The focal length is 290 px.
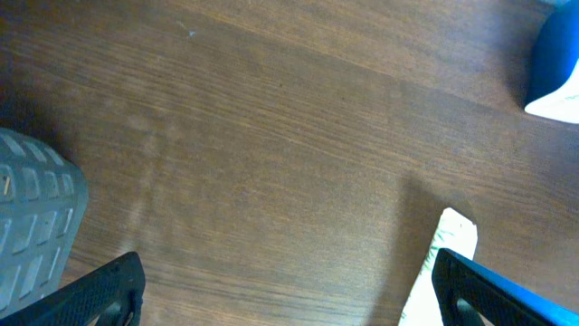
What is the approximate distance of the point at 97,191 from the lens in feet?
0.916

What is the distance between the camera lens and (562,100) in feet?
0.989

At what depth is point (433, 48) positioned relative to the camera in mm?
332

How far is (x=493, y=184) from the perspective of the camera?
0.329m

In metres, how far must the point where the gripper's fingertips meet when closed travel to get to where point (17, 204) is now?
0.176

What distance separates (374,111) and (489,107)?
5.49 inches

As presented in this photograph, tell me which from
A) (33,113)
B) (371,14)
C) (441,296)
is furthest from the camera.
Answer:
(371,14)

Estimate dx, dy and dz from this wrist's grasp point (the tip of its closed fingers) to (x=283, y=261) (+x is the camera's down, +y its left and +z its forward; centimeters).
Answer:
(6.5, 0.6, 20.0)

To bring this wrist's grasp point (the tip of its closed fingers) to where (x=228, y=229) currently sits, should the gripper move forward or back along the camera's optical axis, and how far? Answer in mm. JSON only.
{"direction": "forward", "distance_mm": 196}

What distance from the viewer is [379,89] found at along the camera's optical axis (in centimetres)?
32.0

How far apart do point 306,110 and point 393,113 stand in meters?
0.096

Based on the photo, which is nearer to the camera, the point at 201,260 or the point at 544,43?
the point at 201,260

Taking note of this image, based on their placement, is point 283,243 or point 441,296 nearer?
point 441,296

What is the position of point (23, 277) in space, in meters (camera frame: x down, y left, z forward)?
(0.076, 0.179, 0.195)

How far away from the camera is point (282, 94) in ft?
1.008

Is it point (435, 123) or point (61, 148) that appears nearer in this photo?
point (61, 148)

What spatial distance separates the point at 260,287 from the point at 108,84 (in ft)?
0.822

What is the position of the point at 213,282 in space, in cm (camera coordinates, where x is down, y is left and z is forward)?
(11.7, 7.5, 28.6)

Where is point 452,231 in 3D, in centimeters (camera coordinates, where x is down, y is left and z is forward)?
(6.5, -15.5, 27.8)

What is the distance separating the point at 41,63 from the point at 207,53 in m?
0.158

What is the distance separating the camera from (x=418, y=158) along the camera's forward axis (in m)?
0.320

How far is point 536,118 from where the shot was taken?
0.341 meters

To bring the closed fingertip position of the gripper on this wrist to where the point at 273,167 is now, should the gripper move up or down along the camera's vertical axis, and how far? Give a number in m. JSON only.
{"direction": "up", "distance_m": 0.030}

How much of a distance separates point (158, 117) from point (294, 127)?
0.447 ft

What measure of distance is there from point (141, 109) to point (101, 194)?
0.090 m

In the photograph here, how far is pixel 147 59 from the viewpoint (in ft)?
0.962

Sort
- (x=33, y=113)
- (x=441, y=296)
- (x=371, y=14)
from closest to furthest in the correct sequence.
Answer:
(x=441, y=296) → (x=33, y=113) → (x=371, y=14)
